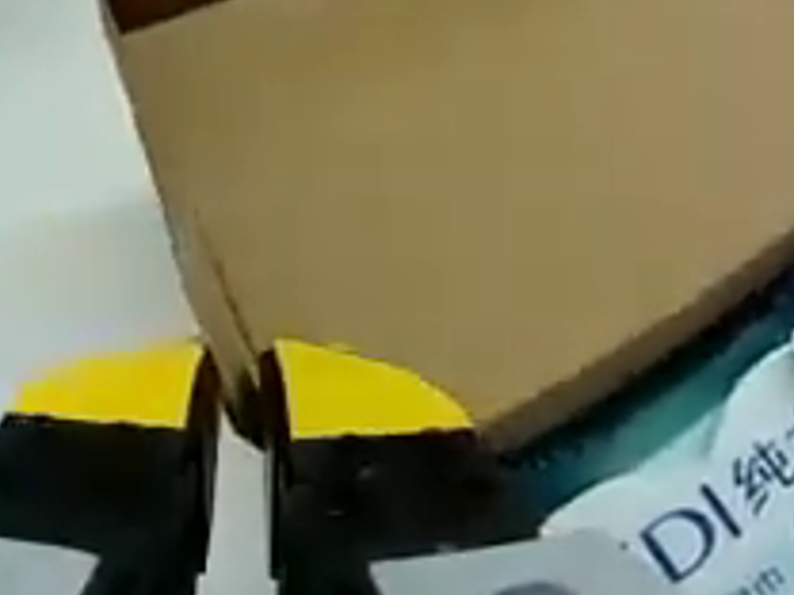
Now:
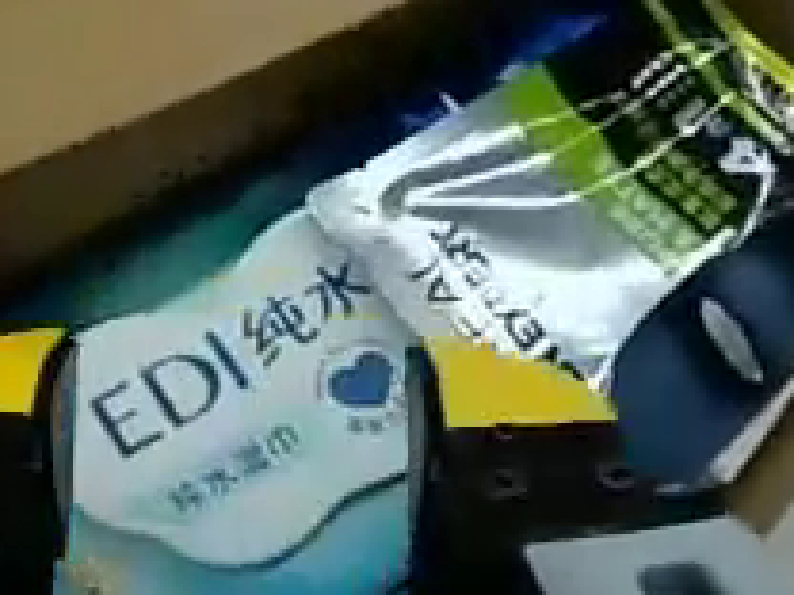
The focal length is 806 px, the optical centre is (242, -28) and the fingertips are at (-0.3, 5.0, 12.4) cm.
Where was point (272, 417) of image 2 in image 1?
[761, 561]
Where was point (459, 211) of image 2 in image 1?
out of view
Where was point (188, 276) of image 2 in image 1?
[675, 427]
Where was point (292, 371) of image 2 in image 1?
[777, 514]
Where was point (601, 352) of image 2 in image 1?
out of view
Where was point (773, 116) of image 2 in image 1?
out of view
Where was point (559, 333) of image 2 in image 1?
out of view
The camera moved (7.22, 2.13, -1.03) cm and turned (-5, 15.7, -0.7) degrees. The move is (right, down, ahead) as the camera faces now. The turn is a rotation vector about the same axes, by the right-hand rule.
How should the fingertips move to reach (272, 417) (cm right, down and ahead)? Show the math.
Same point in image 1: (761, 561)
Lens distortion: too large to triangulate
Depth ≈ 16.6 cm
Right of the camera ≈ 0.7 cm
Down from the camera ≈ 10.3 cm
From the fingertips = (right, down, depth) - fingertips = (0.7, 10.3, 16.6) - (-0.3, 5.0, 12.4) = (1.0, 5.3, 4.2) cm
Between the fingers? no
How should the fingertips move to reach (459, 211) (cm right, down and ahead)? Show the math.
Same point in image 1: out of view, so can't triangulate
Depth ≈ 19.5 cm
Right of the camera ≈ 5.6 cm
Down from the camera ≈ 6.1 cm
From the fingertips = (right, down, depth) - fingertips = (5.6, 6.1, 19.5) - (-0.3, 5.0, 12.4) = (5.9, 1.1, 7.1) cm
Between the fingers? no
